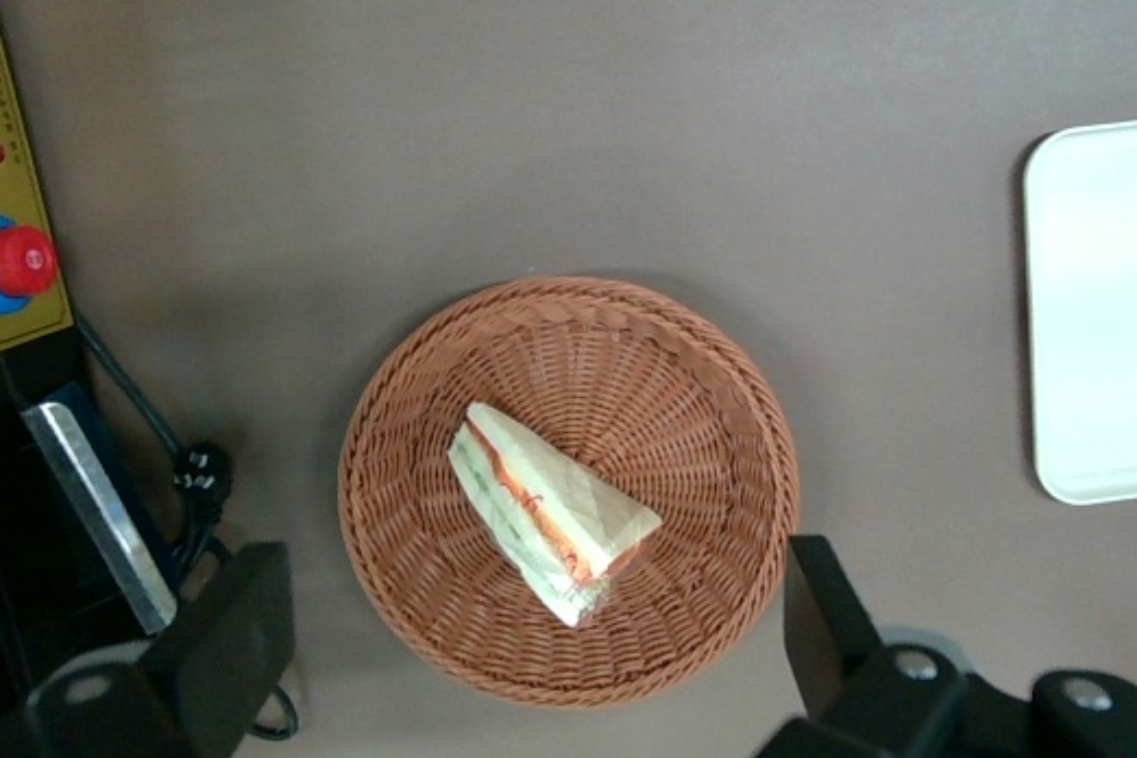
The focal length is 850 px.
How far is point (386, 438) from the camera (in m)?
0.546
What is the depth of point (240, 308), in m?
0.565
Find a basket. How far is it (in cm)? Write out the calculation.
Pixel: (610, 369)
Edges: (340, 492), (796, 492)
Span in pixels = 796 − 340 = 456 px
Physical span ≈ 29.0 cm
Depth = focal length × physical span / span in pixels = 850 × 29.0 / 456 = 54.1 cm
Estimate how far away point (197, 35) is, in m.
0.535
